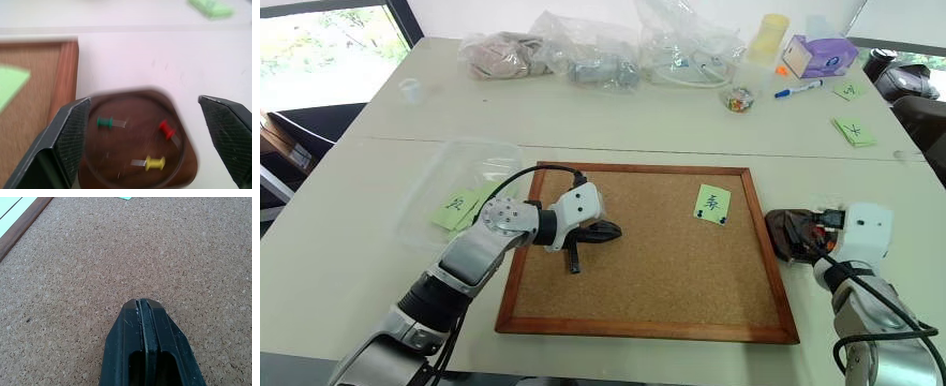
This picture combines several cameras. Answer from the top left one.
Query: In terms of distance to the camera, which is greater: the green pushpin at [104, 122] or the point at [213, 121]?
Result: green pushpin at [104, 122]
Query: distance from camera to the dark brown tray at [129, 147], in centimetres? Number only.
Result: 12.2
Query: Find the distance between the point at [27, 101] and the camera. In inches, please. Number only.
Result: 5.4
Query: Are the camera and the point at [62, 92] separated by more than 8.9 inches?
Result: No
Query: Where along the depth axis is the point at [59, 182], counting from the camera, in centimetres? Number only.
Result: 6.2
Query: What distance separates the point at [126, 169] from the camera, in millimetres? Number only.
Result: 112
